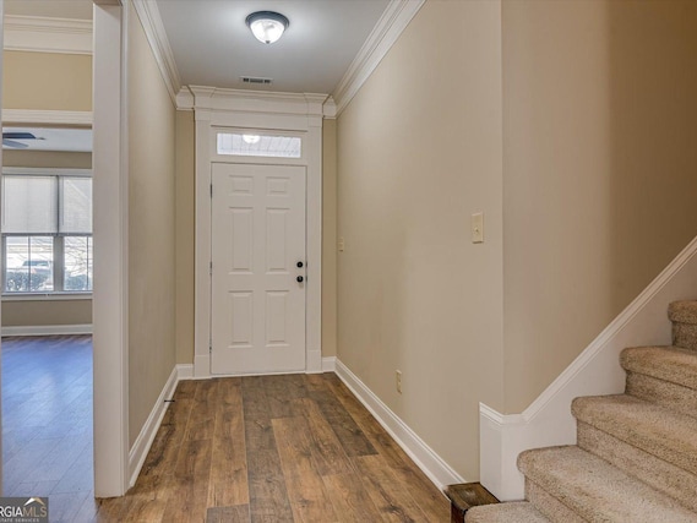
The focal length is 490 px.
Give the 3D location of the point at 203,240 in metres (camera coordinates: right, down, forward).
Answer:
(-1.30, -0.19, 4.41)

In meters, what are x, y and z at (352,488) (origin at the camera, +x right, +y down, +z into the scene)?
(0.02, 1.08, 2.31)

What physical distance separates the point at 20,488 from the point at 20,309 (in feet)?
17.6

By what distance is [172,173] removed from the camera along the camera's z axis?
13.5 feet

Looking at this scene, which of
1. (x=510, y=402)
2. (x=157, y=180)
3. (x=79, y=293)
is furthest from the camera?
(x=79, y=293)

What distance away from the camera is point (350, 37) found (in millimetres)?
3298

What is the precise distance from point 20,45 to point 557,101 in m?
3.41

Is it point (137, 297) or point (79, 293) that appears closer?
point (137, 297)

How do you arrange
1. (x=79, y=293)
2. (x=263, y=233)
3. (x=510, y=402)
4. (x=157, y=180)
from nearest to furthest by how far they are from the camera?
1. (x=510, y=402)
2. (x=157, y=180)
3. (x=263, y=233)
4. (x=79, y=293)

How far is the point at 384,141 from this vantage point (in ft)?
10.5

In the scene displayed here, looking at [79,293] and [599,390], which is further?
[79,293]

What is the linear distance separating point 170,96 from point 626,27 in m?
3.33

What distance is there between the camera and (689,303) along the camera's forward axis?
77.4 inches

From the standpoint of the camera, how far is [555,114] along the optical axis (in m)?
1.85

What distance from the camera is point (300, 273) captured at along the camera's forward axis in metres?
4.62

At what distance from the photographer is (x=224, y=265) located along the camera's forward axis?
4476mm

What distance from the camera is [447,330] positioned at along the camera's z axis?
2.25 m

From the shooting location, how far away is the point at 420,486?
7.60ft

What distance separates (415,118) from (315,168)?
2.06 meters

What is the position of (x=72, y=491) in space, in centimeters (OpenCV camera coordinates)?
(-128, 107, 230)

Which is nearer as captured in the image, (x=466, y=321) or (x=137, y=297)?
(x=466, y=321)

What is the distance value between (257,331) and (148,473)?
210 centimetres

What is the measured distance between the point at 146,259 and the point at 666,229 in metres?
2.67
